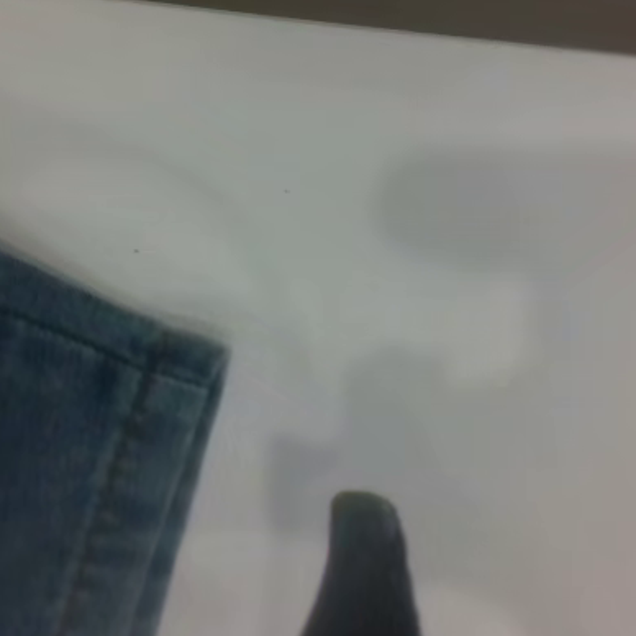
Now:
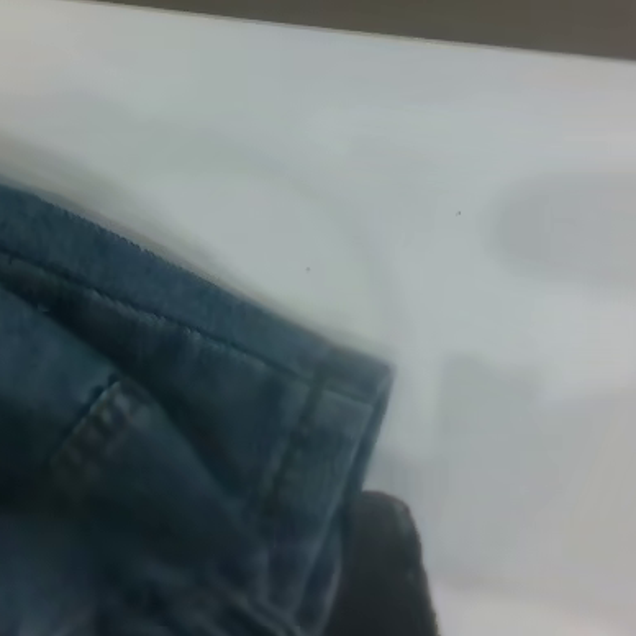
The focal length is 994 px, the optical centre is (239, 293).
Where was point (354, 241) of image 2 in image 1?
[197, 222]
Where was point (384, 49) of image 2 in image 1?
[221, 25]
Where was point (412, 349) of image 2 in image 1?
[258, 330]
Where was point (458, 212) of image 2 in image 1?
[299, 189]
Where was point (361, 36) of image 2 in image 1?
[197, 11]
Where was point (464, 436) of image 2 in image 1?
[311, 415]
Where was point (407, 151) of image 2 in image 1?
[247, 129]
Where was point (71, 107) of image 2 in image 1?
out of view
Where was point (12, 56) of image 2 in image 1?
out of view
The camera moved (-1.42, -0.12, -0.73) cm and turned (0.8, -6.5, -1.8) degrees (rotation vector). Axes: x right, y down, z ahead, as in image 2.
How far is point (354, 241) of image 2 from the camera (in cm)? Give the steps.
Match in image 1: (197, 222)
Lens distortion: small
Corrected for the turn = (197, 222) rotated by (-0.8, 6.5, 1.8) degrees = (312, 236)
Parallax in x = 312 - 354 = -42 px
Pixels from centre = 312 - 239 = 73 px
Depth = (focal length · move right - pixels from centre · move ahead) / parallax = (994 · (-1.42) - 73 · (-0.73)) / (-42) = (-1411.48 - (-53.29)) / (-42) = -1358.19 / (-42) = 32.3 cm
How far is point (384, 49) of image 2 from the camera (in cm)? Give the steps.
Match in image 1: (221, 25)
Lens distortion: small
Corrected for the turn = (221, 25) rotated by (-0.8, 6.5, 1.8) degrees = (342, 40)
Parallax in x = 342 - 384 = -42 px
Pixels from centre = 342 - 239 = 103 px
Depth = (focal length · move right - pixels from centre · move ahead) / parallax = (994 · (-1.42) - 103 · (-0.73)) / (-42) = (-1411.48 - (-75.19)) / (-42) = -1336.29 / (-42) = 31.8 cm
